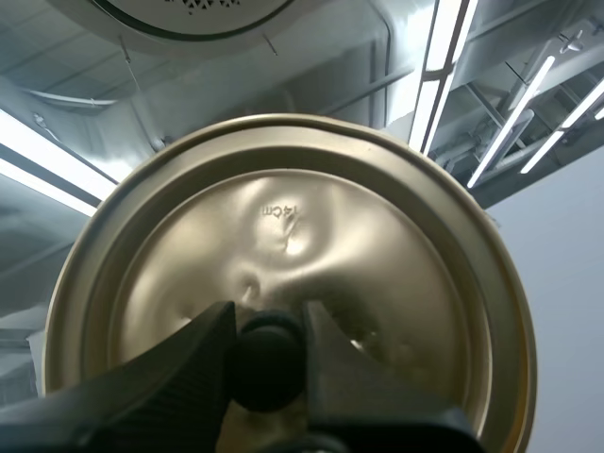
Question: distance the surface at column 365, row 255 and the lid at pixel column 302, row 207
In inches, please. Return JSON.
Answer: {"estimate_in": 1.3}

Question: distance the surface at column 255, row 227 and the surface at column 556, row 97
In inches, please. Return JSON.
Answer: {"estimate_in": 163.1}

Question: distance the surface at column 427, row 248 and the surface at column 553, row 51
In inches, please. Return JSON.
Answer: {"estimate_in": 129.4}

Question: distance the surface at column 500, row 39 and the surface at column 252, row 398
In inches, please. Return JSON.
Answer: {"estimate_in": 116.8}

